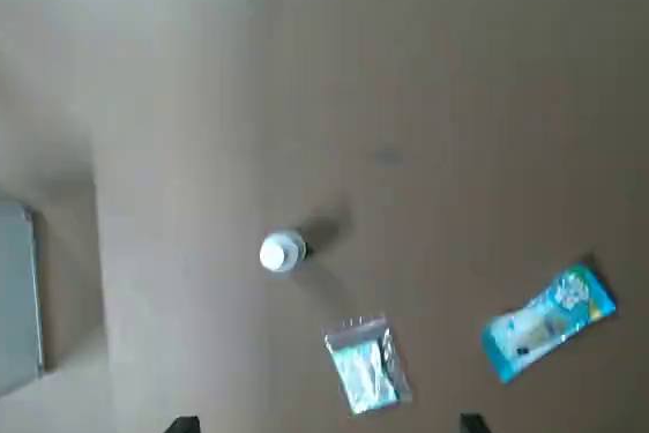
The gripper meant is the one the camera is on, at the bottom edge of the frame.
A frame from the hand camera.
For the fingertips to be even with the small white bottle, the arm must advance 35.6 centimetres.
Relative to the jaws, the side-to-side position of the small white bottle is 8.0 centimetres to the left.
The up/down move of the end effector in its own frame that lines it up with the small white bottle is 2.7 centimetres up.
